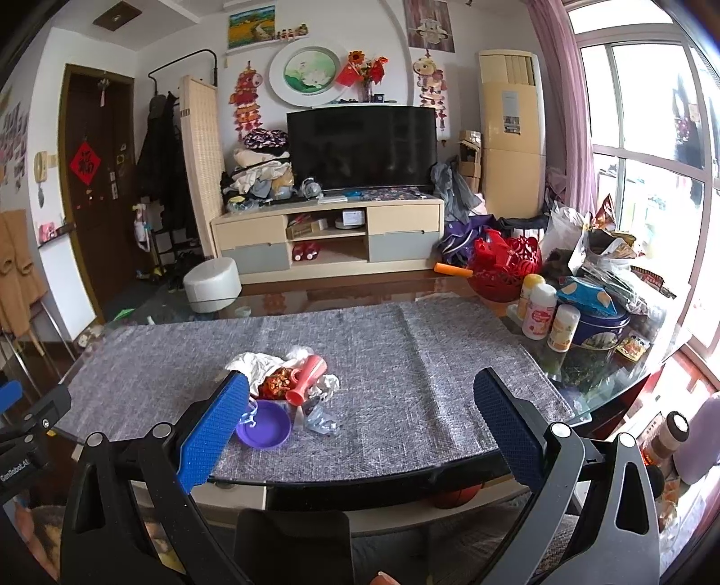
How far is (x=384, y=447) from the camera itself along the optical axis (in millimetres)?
313

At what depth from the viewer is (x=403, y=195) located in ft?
5.629

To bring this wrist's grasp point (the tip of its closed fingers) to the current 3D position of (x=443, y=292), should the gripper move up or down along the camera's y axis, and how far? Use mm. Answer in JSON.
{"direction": "up", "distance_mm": 46}

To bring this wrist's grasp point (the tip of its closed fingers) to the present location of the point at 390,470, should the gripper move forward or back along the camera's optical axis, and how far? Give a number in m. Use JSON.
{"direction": "forward", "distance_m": 0.151}

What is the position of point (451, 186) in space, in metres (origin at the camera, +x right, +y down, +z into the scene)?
(0.637, -0.756, 1.737)

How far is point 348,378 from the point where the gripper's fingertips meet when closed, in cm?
32.0

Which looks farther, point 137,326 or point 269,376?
point 137,326

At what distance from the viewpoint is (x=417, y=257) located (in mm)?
1761

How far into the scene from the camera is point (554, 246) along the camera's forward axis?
2.048ft

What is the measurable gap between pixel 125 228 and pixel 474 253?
9.102 feet

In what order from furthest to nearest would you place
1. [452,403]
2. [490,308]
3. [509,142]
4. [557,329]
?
1. [509,142]
2. [490,308]
3. [557,329]
4. [452,403]

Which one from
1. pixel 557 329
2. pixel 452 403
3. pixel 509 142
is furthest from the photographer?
pixel 509 142

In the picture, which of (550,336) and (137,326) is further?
(137,326)

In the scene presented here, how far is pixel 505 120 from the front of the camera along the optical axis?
1460mm

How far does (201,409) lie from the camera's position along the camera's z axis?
0.077 meters

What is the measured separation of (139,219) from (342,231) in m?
1.748

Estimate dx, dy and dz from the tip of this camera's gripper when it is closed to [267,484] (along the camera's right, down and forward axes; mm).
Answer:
(-113, 192, 136)

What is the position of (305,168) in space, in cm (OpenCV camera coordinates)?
(-38.7, -91.4, 181.6)

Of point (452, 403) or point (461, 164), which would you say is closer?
point (452, 403)

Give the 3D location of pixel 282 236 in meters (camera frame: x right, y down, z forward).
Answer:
(-0.481, -0.375, 1.661)

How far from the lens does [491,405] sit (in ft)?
0.295

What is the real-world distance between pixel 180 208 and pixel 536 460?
7.824ft

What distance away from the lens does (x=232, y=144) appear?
5.868ft

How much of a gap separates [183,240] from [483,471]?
2.361m

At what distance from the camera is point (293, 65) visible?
1551mm

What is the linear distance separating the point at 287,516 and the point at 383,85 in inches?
95.26

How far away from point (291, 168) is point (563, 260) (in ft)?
5.900
